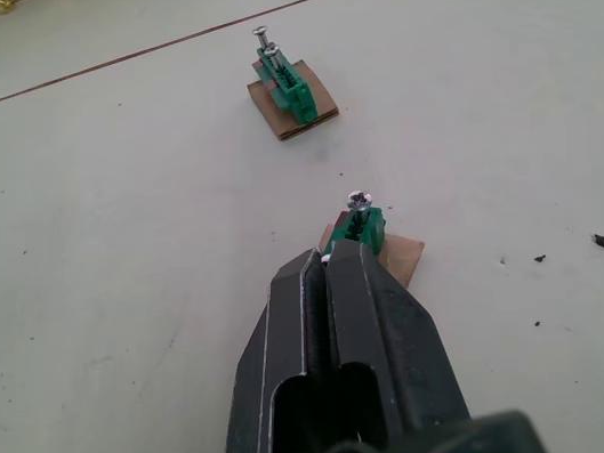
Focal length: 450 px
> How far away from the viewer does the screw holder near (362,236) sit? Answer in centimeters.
10.6 centimeters
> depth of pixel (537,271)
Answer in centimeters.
11.5 centimeters
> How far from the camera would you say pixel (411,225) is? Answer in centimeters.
12.6 centimeters
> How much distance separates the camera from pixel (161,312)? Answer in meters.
0.128 meters
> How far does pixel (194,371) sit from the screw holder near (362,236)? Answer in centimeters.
5.3 centimeters
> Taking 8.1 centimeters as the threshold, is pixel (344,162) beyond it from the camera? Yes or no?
Yes
